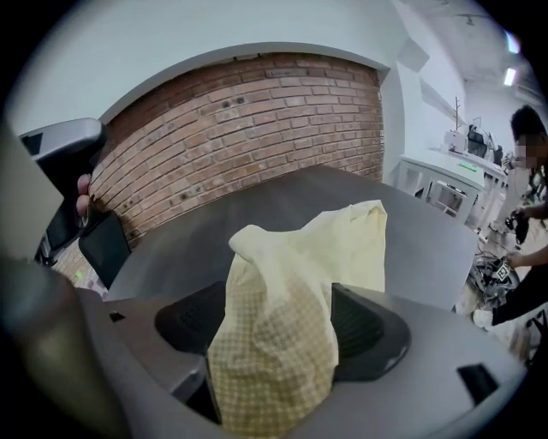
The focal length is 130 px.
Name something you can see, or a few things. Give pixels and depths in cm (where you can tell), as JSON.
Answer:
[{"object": "brick wall", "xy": [257, 112], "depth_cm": 51.9}, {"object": "garment", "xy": [283, 300]}]

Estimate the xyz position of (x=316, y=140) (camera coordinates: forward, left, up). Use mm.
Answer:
(656, -249, 467)

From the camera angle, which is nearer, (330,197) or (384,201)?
(384,201)

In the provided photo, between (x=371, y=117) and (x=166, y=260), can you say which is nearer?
(x=166, y=260)

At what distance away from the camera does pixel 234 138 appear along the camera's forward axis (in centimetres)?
55.5

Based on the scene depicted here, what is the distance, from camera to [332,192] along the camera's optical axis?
1.387ft

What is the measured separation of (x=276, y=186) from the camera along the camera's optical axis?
59.5 centimetres

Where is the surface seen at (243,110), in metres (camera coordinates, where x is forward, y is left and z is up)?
(0.498, 0.141, 0.528)

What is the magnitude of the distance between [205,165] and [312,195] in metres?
0.528

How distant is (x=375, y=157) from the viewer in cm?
80.9

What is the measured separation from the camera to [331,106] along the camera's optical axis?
57.0cm

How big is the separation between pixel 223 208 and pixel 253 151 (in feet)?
1.082

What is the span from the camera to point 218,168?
60.4 cm

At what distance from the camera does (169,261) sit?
0.350 meters

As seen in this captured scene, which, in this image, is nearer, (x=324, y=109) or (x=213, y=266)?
(x=213, y=266)

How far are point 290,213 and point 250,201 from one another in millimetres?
221

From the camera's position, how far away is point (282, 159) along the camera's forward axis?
66.8 centimetres

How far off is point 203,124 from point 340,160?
2.694 ft
